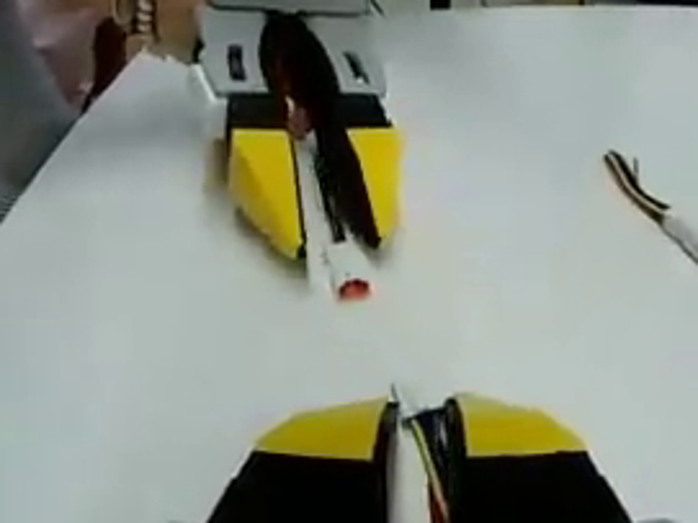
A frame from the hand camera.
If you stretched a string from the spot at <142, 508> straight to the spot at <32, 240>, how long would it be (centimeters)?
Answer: 15.7 cm
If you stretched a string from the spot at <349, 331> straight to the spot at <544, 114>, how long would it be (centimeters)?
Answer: 21.0 cm
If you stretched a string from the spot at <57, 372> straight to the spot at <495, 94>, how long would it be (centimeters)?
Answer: 30.4 cm
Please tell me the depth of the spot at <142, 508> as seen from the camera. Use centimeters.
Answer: 11.5 cm
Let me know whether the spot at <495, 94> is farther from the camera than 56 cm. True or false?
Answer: False
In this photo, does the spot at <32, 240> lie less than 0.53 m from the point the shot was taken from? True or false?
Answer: True
